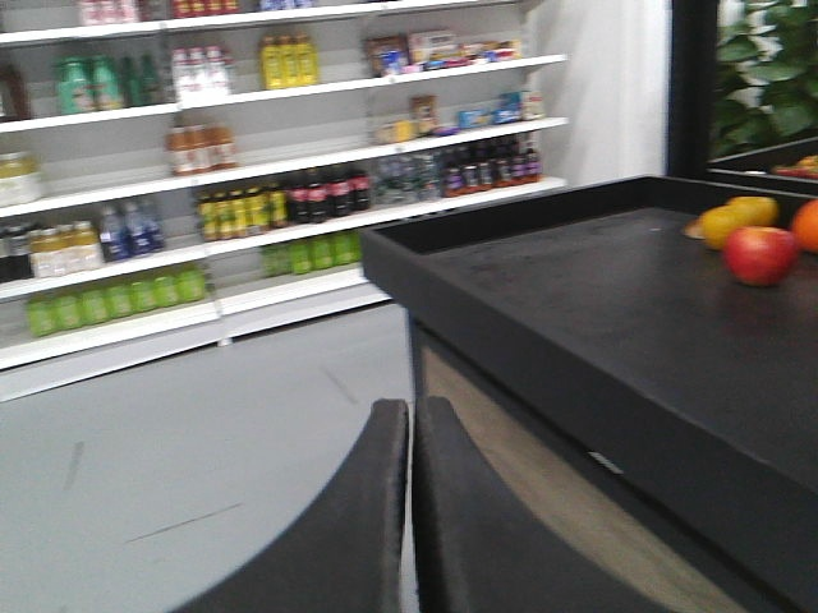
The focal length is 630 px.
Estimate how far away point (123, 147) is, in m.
2.74
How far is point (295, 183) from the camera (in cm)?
294.3
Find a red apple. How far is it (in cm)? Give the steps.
Position in the image: (759, 254)
Opposite edges: (760, 226), (760, 285)
Span in the image = 285 − 226 = 59 px
True span ≈ 8.4 cm
Distance = focal length × true span / span in the image = 630 × 8.4 / 59 = 89.7 cm
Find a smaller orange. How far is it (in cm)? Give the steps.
Position in the image: (805, 222)
Opposite edges: (804, 204), (804, 249)
Span in the image = 249 − 204 = 45 px
True span ≈ 7.3 cm
Distance = focal length × true span / span in the image = 630 × 7.3 / 45 = 102.2 cm
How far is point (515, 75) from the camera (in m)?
3.34
